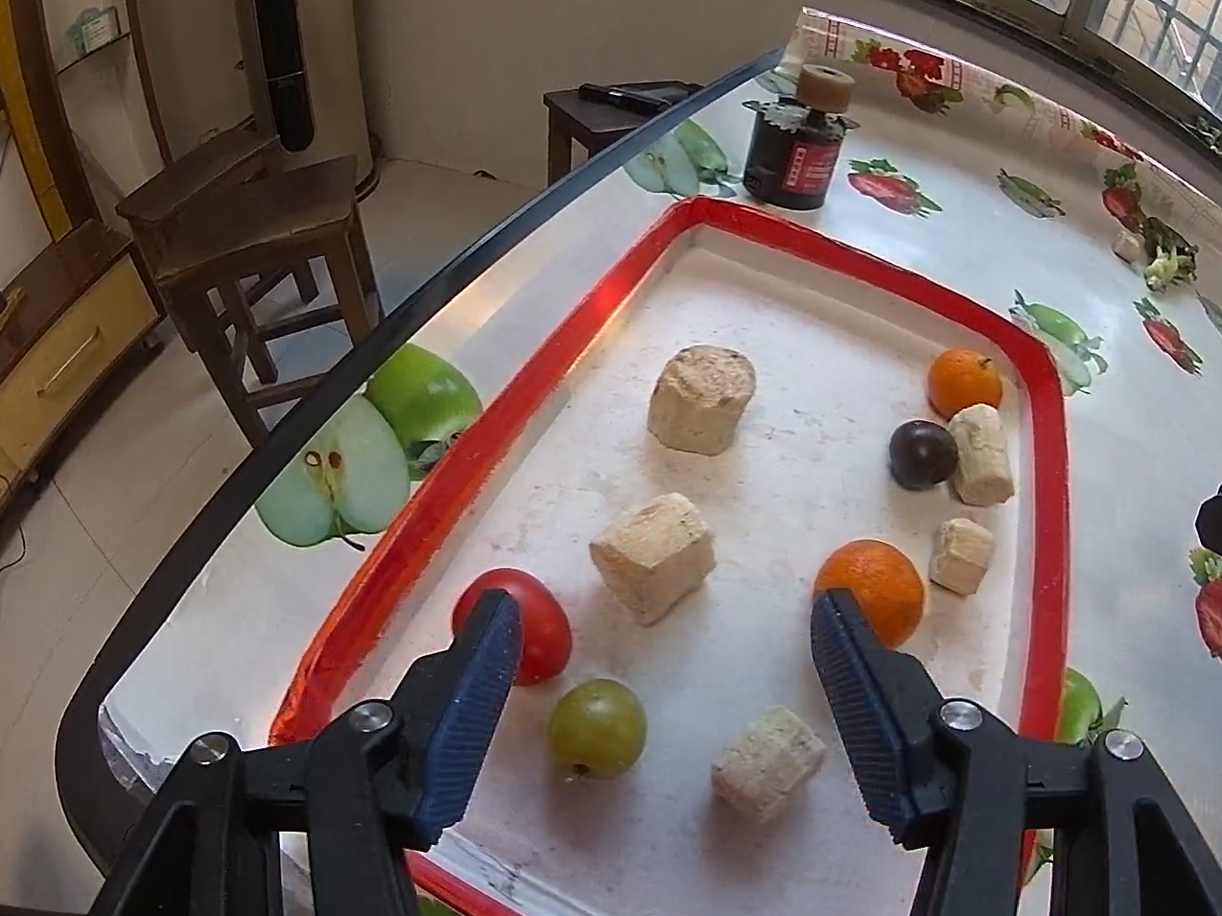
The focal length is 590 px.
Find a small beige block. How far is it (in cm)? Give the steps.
Position in the image: (654, 554)
Endpoints: (611, 591), (701, 518)
Span in the image = √((701 − 611)² + (591 − 518)²) = 116 px
Real span ≈ 3.4 cm
Distance = focal length × real span / span in the image = 590 × 3.4 / 116 = 17.3 cm
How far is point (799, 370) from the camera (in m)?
0.254
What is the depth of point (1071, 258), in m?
0.390
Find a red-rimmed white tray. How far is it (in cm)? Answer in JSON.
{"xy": [638, 883], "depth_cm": 12.9}
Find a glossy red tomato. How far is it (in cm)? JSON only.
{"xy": [548, 632], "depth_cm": 15.2}
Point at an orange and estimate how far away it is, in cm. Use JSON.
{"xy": [878, 572], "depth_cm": 16.3}
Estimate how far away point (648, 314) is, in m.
0.265
